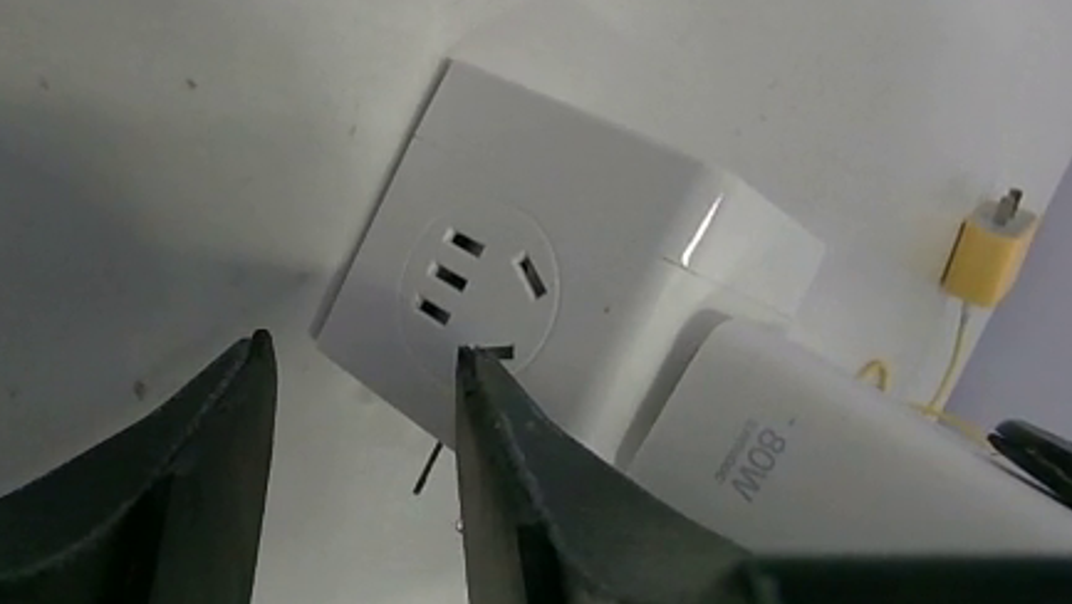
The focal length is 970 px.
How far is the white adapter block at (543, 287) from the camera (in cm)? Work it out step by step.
Physical size: about 6.0 cm
Endpoints: (380, 208), (689, 358)
Size in the image = sqrt((689 - 380)^2 + (358 - 208)^2) = 343 px
Depth = focal length * physical size / size in the image = 970 * 6.0 / 343 = 17.0 cm
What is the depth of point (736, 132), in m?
0.268
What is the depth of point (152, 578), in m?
0.079
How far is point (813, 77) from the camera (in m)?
0.290
